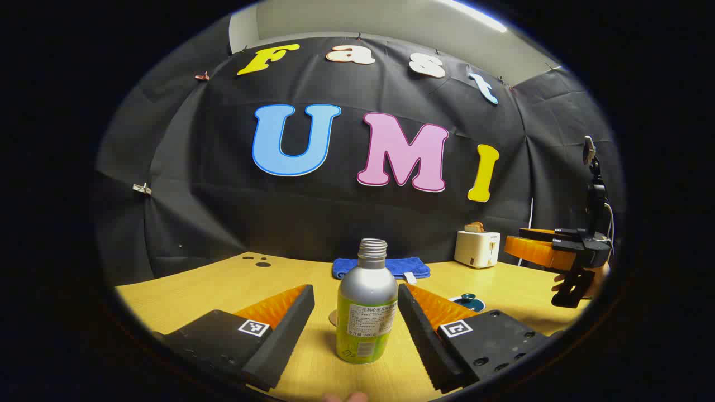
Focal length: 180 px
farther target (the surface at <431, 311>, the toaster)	The toaster.
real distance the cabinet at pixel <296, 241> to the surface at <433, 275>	Not in view.
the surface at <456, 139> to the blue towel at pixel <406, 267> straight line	61.4 centimeters.
